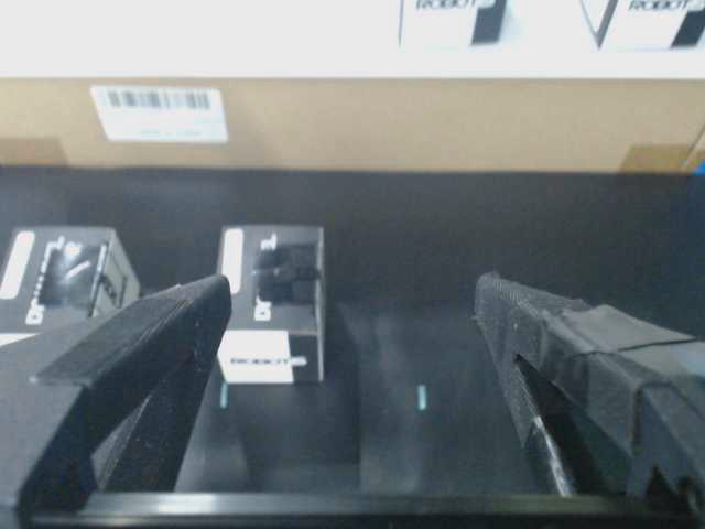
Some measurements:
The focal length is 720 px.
**Question:** i need the depth for the point at (509,135)
**Answer:** around 41.2 centimetres

**Question:** please estimate depth for the point at (432,19)
**Answer:** around 32.1 centimetres

**Question:** Where along the depth axis is the point at (305,316), counting from the camera?
**Answer:** around 31.9 centimetres

